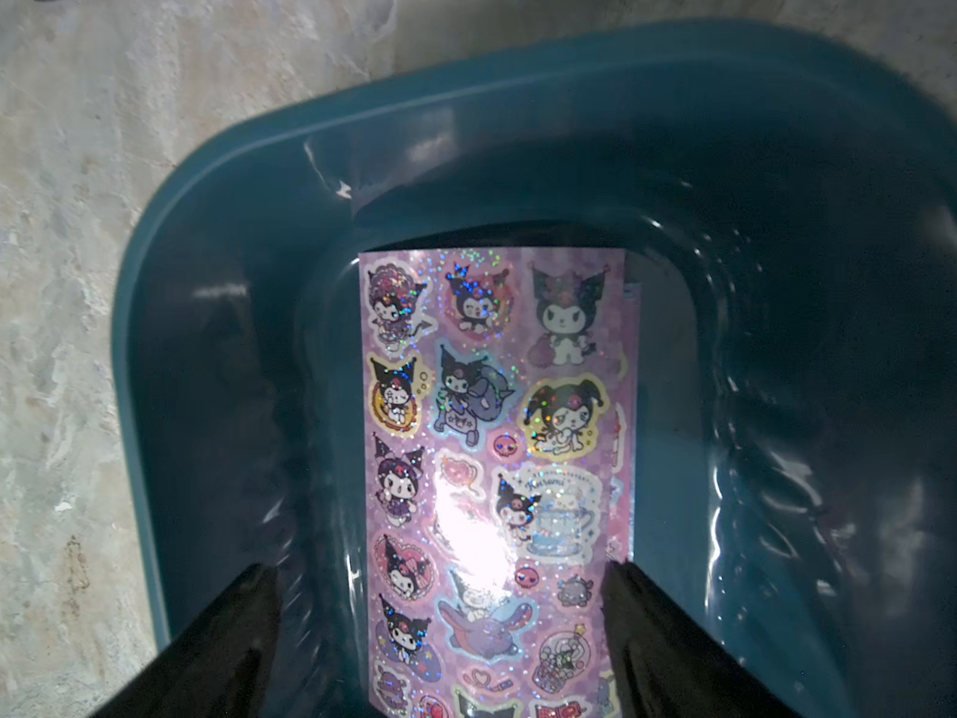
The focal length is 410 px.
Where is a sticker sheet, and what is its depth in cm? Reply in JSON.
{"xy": [501, 336], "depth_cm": 12.3}
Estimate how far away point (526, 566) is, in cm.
13.7
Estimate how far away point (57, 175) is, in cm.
16.9
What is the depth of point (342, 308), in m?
0.143
